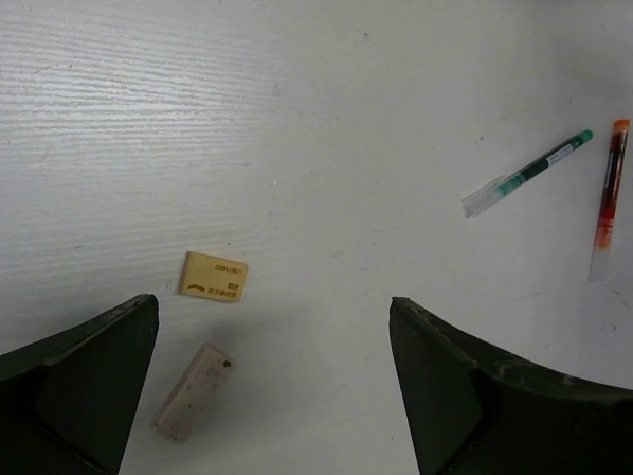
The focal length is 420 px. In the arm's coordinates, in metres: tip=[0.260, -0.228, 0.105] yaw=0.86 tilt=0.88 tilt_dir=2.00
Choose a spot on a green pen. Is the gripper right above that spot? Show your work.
Green pen: at (527, 173)
Spot straight below the gripper: (210, 276)
Error right in the image ≈ 0.247 m
Error up in the image ≈ 0.064 m
Image right, in the arm's axes = (cos(yaw), sin(yaw)) = (cos(0.86), sin(0.86)) = (0.652, 0.758)
Image up, in the arm's axes = (-sin(yaw), cos(yaw)) = (-0.758, 0.652)
Move = error right * image right + error up * image up = 0.247 * (0.652, 0.758) + 0.064 * (-0.758, 0.652) = (0.113, 0.229) m
Goal = tip + move = (0.260, -0.228) + (0.113, 0.229) = (0.373, 0.001) m
Distance to move = sqrt(0.113^2 + 0.229^2) = 0.255 m
Lined up (within 0.02 m)? 0.255 >= 0.02, so no
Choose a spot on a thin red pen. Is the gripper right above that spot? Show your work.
Thin red pen: at (609, 196)
Spot straight below the gripper: (210, 276)
Error right in the image ≈ 0.356 m
Error up in the image ≈ 0.048 m
Image right, in the arm's axes = (cos(yaw), sin(yaw)) = (cos(0.86), sin(0.86)) = (0.652, 0.758)
Image up, in the arm's axes = (-sin(yaw), cos(yaw)) = (-0.758, 0.652)
Move = error right * image right + error up * image up = 0.356 * (0.652, 0.758) + 0.048 * (-0.758, 0.652) = (0.196, 0.301) m
Goal = tip + move = (0.260, -0.228) + (0.196, 0.301) = (0.456, 0.073) m
Distance to move = sqrt(0.196^2 + 0.301^2) = 0.359 m
Lined up (within 0.02 m)? 0.359 >= 0.02, so no
